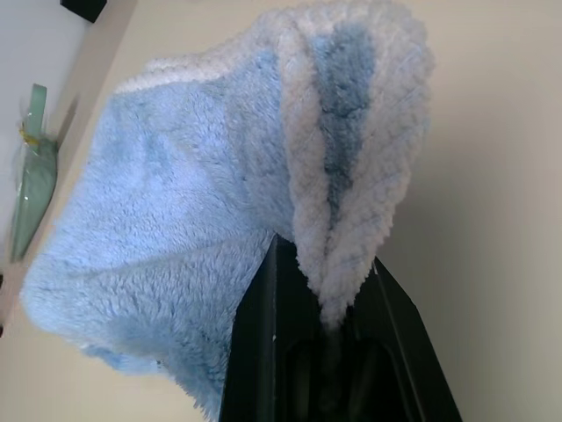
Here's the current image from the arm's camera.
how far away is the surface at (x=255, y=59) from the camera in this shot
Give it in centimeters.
Maybe 8.2 centimeters.
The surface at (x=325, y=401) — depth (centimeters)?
Approximately 6.4 centimeters.
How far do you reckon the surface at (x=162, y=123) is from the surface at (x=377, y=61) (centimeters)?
My estimate is 8.0 centimeters.
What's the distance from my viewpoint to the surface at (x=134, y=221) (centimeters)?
Close to 12.3 centimeters.
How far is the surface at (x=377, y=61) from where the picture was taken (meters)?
Roughly 0.064 meters from the viewpoint.
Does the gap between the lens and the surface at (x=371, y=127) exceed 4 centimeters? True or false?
true
